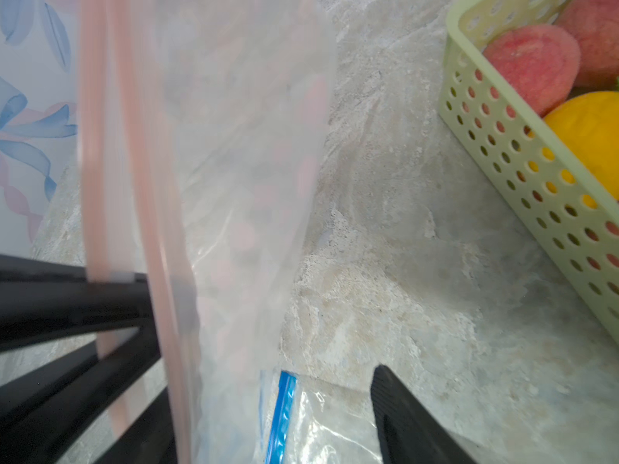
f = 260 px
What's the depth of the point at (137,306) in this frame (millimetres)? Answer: It's about 70 mm away.
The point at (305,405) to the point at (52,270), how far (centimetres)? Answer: The distance is about 21.6 cm.
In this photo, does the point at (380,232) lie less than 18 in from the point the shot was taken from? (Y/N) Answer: Y
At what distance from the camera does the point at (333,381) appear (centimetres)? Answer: Close to 22.2 cm.
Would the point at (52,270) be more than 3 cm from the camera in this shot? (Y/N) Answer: Y
